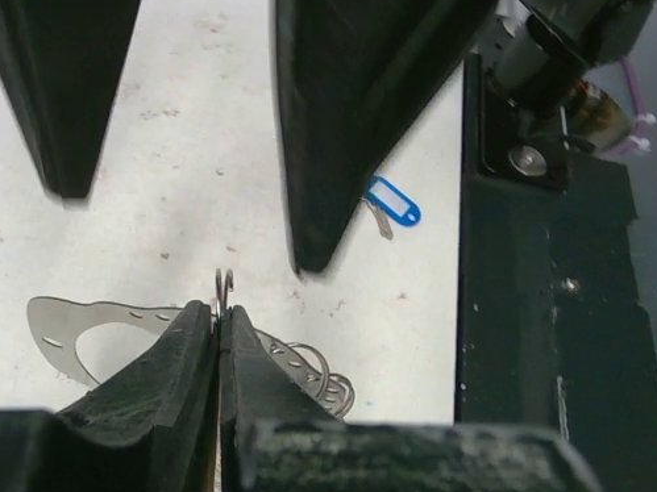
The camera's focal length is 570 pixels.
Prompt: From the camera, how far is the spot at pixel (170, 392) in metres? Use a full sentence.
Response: The camera's distance to the spot at pixel (170, 392) comes out to 0.085 m.

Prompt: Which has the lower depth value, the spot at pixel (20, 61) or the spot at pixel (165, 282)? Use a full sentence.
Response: In the depth comparison of the spot at pixel (20, 61) and the spot at pixel (165, 282), the closer one is the spot at pixel (20, 61).

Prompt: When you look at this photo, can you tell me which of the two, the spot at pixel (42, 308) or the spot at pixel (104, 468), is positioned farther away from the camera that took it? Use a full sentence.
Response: Comparing the spot at pixel (42, 308) with the spot at pixel (104, 468), the object at greater depth is the spot at pixel (42, 308).

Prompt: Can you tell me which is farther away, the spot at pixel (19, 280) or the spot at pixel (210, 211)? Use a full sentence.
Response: Of the spot at pixel (19, 280) and the spot at pixel (210, 211), the one with the larger depth is the spot at pixel (210, 211).

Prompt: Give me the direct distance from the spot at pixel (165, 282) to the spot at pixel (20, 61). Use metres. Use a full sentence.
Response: The vector from the spot at pixel (165, 282) to the spot at pixel (20, 61) has a length of 0.220 m.

